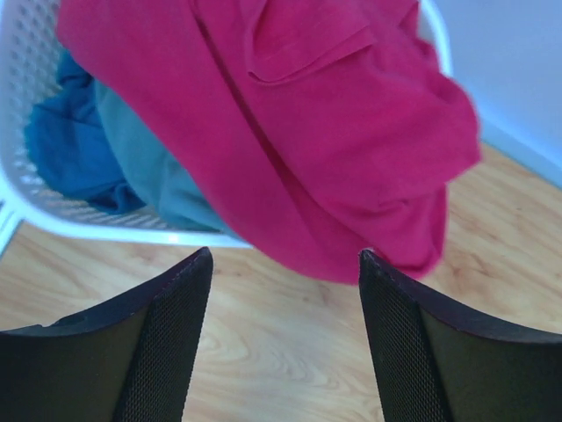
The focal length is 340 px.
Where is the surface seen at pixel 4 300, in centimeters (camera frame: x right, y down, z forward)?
(-25.1, 7.7, 30.1)

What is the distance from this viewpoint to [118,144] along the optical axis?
25.4cm

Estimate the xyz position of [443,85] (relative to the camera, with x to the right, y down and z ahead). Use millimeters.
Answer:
(102, -83, 221)

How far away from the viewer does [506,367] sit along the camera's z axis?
0.05m

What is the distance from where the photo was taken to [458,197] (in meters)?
0.39

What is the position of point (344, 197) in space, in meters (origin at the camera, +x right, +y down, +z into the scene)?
(0.036, -0.010, 0.214)

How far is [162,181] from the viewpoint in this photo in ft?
0.83

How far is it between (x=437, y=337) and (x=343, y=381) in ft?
1.06

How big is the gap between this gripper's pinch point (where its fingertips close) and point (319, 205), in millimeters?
88

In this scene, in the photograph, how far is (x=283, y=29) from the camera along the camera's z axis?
0.18 meters

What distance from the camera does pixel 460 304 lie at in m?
0.09

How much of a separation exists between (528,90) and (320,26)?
0.910 ft

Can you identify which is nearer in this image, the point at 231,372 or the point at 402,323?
the point at 402,323

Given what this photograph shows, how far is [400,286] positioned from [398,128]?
0.14m

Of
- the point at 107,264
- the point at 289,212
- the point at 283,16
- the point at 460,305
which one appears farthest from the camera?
the point at 107,264

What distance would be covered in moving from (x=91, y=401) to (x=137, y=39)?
228mm

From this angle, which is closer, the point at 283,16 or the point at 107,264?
the point at 283,16

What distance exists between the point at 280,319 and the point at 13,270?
249 mm

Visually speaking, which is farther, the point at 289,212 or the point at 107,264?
the point at 107,264

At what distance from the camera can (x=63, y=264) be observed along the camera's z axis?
1.022 ft

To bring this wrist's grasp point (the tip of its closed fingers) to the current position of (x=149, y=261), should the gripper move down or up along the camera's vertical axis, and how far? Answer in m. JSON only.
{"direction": "down", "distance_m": 0.025}

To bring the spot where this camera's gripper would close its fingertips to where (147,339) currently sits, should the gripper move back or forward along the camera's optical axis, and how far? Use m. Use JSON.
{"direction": "back", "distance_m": 0.068}

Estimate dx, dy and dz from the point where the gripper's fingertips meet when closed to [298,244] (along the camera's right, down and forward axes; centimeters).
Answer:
(0.9, 0.1, 8.4)

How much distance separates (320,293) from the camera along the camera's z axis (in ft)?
1.17

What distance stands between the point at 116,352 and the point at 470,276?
1.347ft

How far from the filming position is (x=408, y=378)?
0.09 meters

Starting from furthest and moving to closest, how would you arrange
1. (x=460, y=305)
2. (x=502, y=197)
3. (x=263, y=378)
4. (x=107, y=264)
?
(x=502, y=197) → (x=263, y=378) → (x=107, y=264) → (x=460, y=305)
